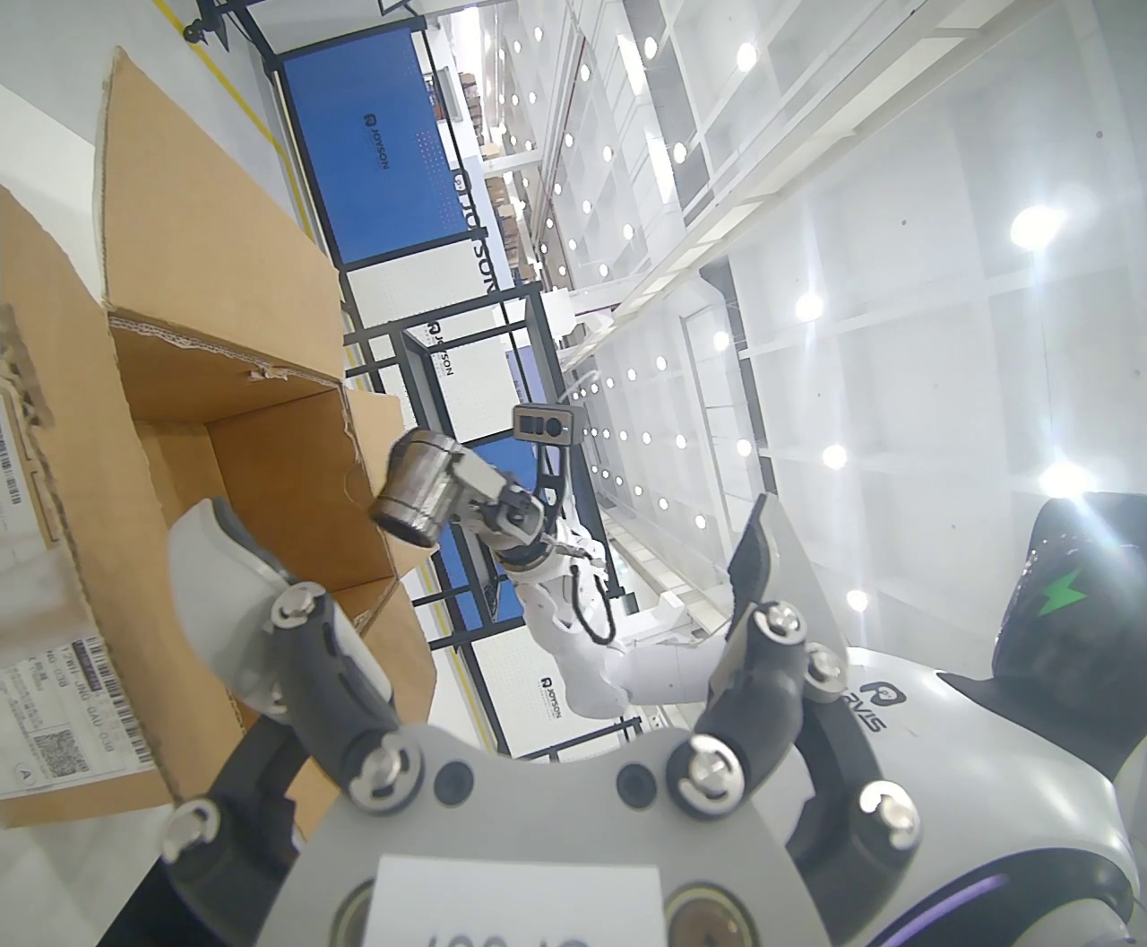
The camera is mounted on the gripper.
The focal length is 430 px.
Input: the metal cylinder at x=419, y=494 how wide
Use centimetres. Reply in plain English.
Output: The real width of the metal cylinder at x=419, y=494 is roughly 5 centimetres.
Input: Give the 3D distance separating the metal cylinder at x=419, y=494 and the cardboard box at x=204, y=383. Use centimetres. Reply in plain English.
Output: From the metal cylinder at x=419, y=494 to the cardboard box at x=204, y=383 it is 20 centimetres.
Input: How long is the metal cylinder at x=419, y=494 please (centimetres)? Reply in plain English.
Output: The estimated length of the metal cylinder at x=419, y=494 is 8 centimetres.
